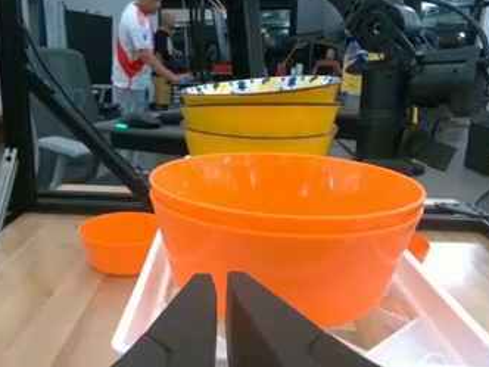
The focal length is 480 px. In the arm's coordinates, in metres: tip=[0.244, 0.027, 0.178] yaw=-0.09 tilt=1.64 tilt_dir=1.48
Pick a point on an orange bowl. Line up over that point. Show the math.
Orange bowl: pixel (295, 193)
Where the gripper would land: below the picture
Offset right in the picture ≈ 0.056 m
Offset up in the picture ≈ 0.157 m
Picture right, in the arm's axes = (cos(yaw), sin(yaw)) = (cos(-0.09), sin(-0.09)) = (0.996, -0.090)
Picture up, in the arm's axes = (-sin(yaw), cos(yaw)) = (0.090, 0.996)
Move = offset right * picture right + offset up * picture up = 0.056 * (0.996, -0.090) + 0.157 * (0.090, 0.996) = (0.070, 0.151) m
New position = tip + move = (0.244, 0.027) + (0.070, 0.151) = (0.314, 0.178) m
Length of the move = sqrt(0.070^2 + 0.151^2) = 0.166 m
Lined up before moving (within 0.02 m)? 0.166 >= 0.02, so no
